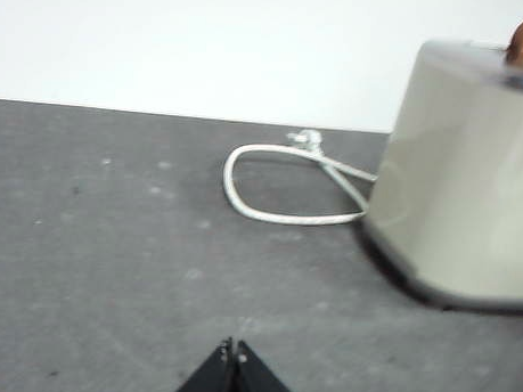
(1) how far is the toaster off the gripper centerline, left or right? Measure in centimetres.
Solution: Right 17.5 centimeters.
